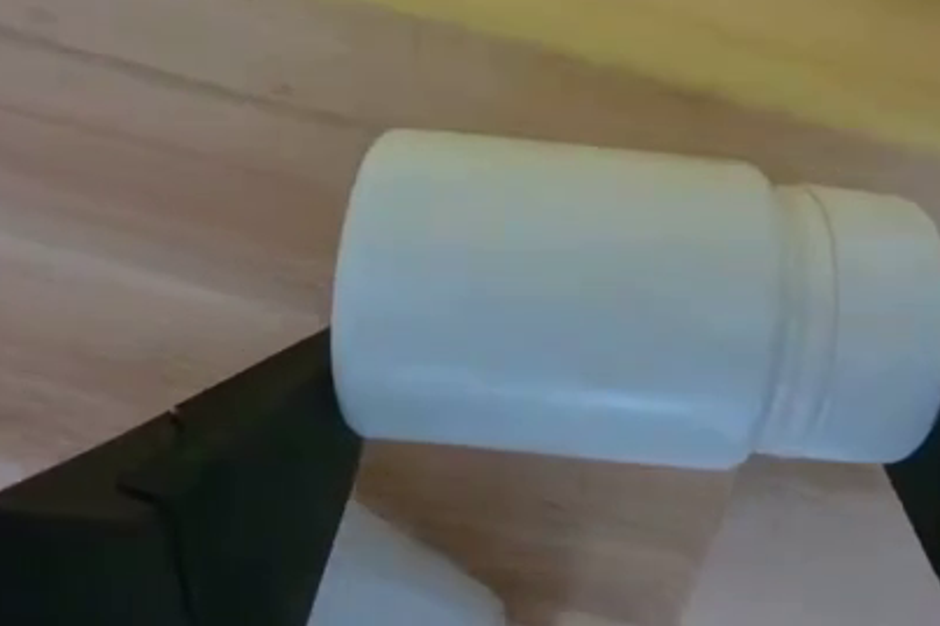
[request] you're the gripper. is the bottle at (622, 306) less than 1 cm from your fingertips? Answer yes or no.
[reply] No.
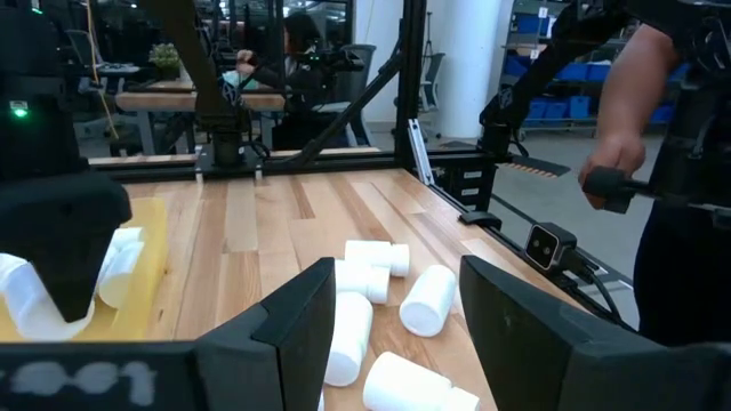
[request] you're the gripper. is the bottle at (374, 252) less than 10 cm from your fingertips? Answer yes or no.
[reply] No.
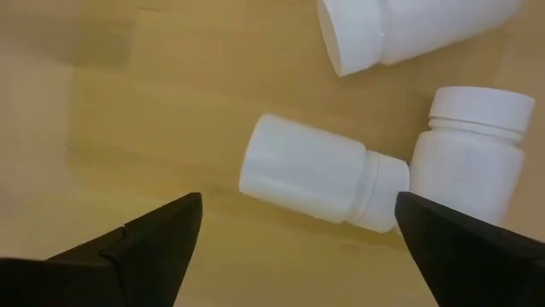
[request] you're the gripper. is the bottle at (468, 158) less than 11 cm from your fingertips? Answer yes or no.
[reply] Yes.
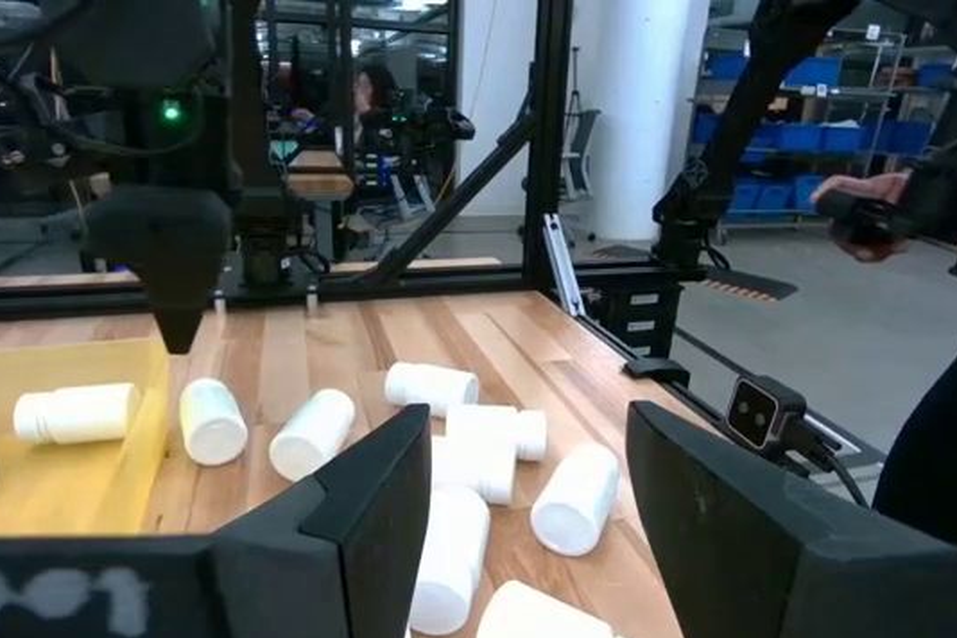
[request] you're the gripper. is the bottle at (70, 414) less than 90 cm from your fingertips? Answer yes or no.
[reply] Yes.
